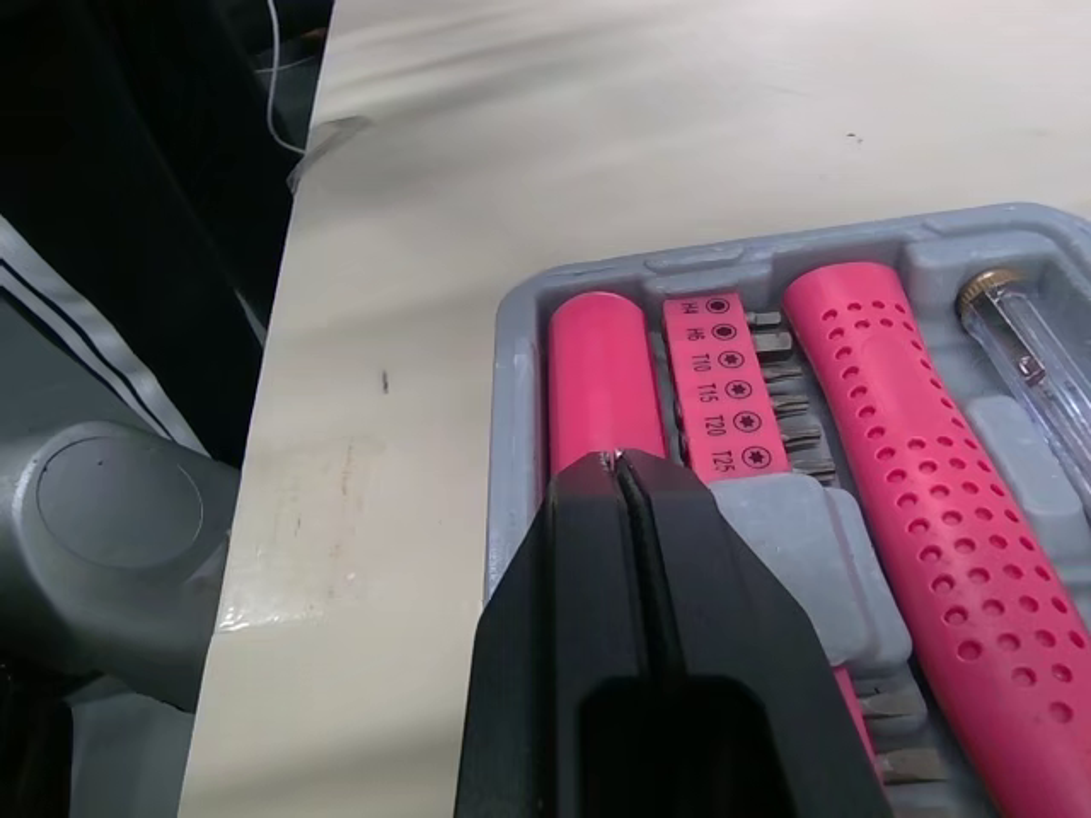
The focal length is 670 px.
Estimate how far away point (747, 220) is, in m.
0.17
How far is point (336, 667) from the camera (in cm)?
11.2
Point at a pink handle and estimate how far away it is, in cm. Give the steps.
Location: (604, 401)
Endpoints: (549, 386), (653, 371)
Apparent span = sqrt((653 - 549)**2 + (386 - 371)**2) = 105 px
Physical span ~ 2.0 cm
Distance from the camera = focal length * physical span / apparent span = 670 * 2.0 / 105 = 12.8 cm
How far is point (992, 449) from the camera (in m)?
0.11
